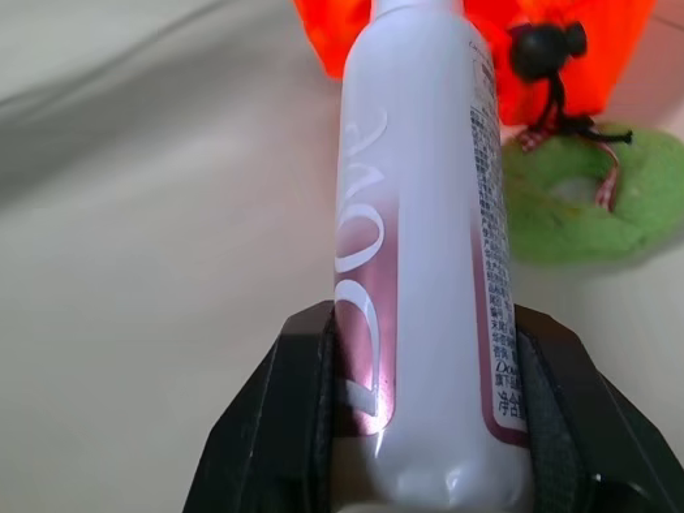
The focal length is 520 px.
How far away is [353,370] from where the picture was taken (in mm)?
75

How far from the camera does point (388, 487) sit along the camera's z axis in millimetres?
66

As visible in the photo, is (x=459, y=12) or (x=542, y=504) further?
(x=459, y=12)

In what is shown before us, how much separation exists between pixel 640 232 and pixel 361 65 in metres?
0.102

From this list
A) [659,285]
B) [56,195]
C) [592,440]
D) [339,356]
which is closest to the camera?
[592,440]

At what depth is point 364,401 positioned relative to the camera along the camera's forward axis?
7.1 cm

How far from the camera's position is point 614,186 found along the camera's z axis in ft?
0.537

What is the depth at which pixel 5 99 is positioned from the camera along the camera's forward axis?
9.67 inches

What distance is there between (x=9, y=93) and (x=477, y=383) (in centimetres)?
26.8

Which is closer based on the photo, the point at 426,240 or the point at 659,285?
the point at 426,240

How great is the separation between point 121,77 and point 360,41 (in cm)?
17.1

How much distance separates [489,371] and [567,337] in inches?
0.54

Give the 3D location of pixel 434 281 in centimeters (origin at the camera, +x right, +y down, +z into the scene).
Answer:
(1.4, 0.4, 7.8)

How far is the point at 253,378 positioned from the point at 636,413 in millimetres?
49

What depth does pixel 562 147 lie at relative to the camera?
0.577 feet

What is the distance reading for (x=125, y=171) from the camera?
0.205 meters

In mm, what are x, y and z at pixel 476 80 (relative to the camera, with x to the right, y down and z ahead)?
(28, -36, 106)

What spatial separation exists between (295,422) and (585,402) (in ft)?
0.119

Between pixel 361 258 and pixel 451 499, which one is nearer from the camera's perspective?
pixel 451 499

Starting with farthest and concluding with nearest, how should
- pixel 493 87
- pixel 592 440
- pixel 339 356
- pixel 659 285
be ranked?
pixel 659 285 → pixel 493 87 → pixel 339 356 → pixel 592 440

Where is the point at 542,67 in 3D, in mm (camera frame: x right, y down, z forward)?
(59, -55, 149)

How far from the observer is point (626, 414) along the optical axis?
0.201 ft

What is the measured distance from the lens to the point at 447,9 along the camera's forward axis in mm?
116
